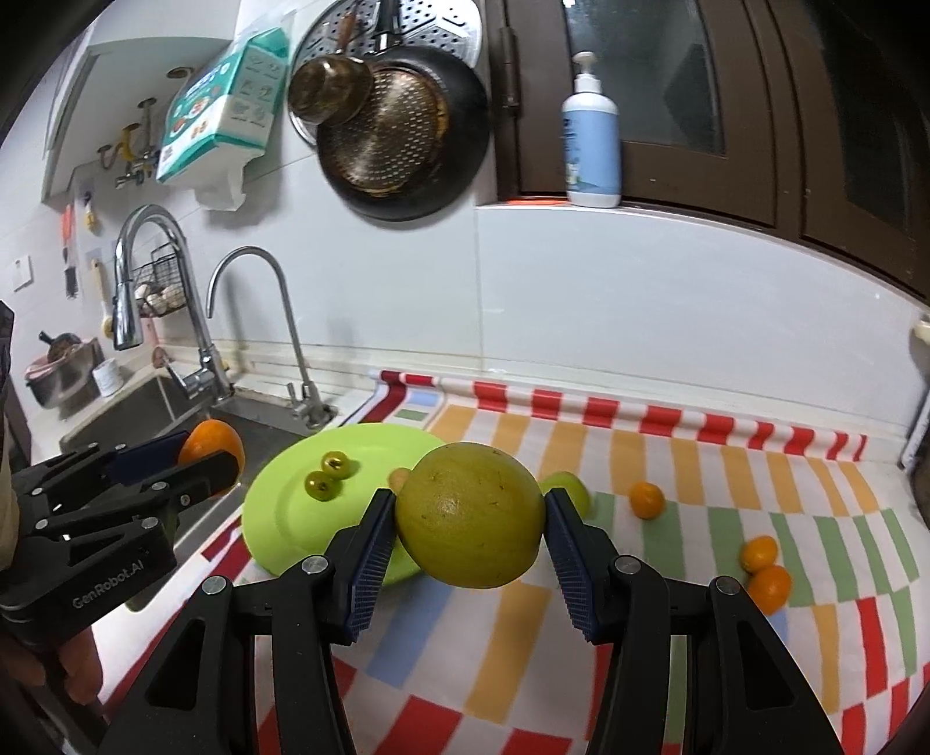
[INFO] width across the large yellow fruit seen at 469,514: 1.8in
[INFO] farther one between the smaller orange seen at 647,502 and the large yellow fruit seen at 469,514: the smaller orange
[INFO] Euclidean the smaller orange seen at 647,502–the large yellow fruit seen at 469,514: 9.5in
